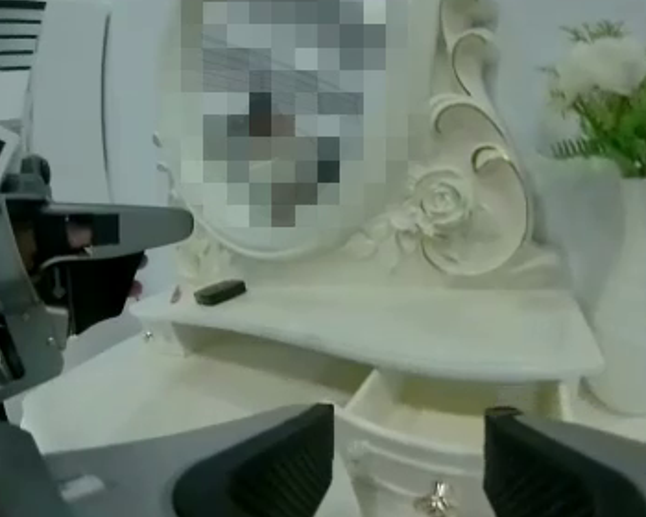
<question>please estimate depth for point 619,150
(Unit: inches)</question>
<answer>4.5in</answer>
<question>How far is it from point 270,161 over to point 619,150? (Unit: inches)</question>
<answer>15.5in</answer>
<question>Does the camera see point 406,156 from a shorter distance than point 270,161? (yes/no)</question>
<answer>yes</answer>
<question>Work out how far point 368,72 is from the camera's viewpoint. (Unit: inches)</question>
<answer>10.7in</answer>
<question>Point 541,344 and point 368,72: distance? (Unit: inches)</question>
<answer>12.2in</answer>
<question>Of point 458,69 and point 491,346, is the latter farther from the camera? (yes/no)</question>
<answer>no</answer>
